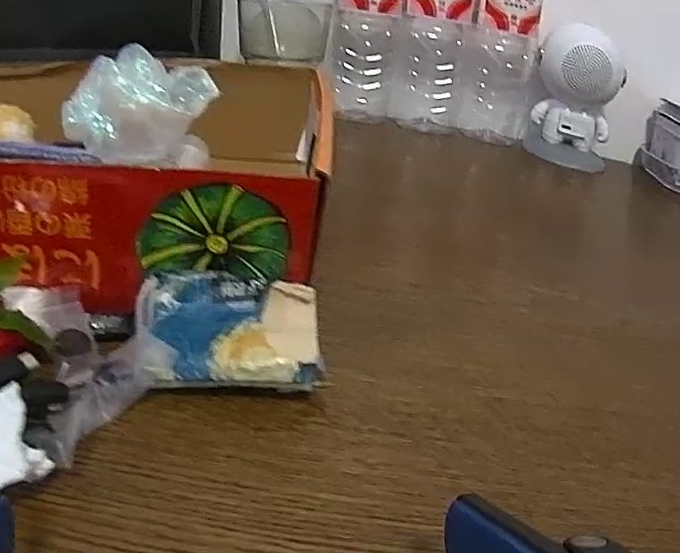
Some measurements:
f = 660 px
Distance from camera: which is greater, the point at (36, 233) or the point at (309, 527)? The point at (36, 233).
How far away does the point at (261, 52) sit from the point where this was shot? 0.579 m.
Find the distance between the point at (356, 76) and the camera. 0.603 m.
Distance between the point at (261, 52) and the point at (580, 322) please 0.391 m.
